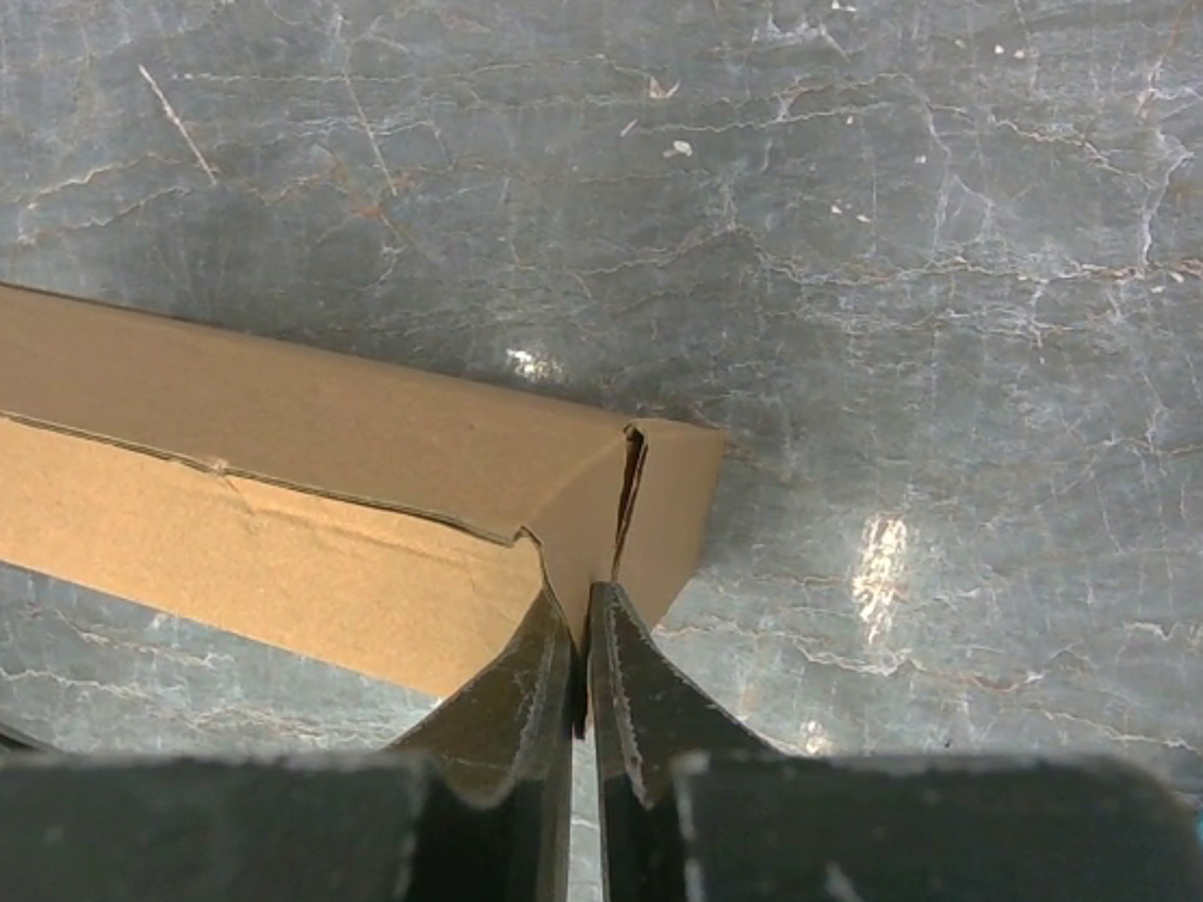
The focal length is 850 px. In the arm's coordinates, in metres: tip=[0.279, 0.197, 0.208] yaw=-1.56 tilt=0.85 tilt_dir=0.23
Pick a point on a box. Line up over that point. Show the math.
Box: pixel (267, 543)
Going straight down, the gripper lands at: (706, 516)
Gap right in the picture ≈ -0.071 m
Gap up in the picture ≈ 0.007 m (measured in the arm's xy plane; from this camera angle, the point appears below the landing spot)
Picture right, in the arm's axes = (cos(yaw), sin(yaw)) = (cos(-1.56), sin(-1.56)) = (0.011, -1.000)
Picture up, in the arm's axes = (-sin(yaw), cos(yaw)) = (1.000, 0.011)
Move = gap right · picture right + gap up · picture up = -0.071 · (0.011, -1.000) + 0.007 · (1.000, 0.011) = (0.006, 0.071) m
Target = tip + move = (0.279, 0.197) + (0.006, 0.071) = (0.285, 0.268) m
Length of the move = √(0.006² + 0.071²) = 0.071 m
Lined up to begin with (within 0.02 m)? 0.071 ≥ 0.02, so no
